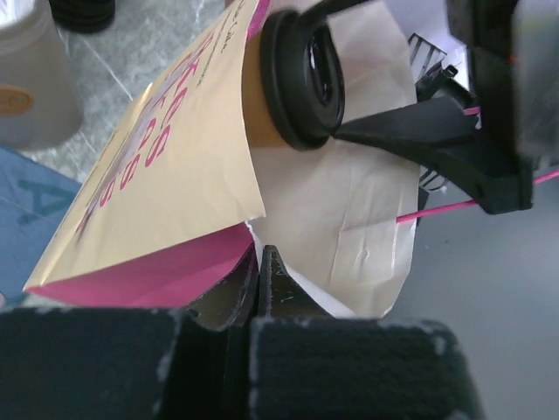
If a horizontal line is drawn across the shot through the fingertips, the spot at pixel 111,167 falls above it.
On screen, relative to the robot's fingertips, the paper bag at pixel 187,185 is higher.
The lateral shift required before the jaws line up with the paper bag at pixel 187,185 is 0.031 metres left.
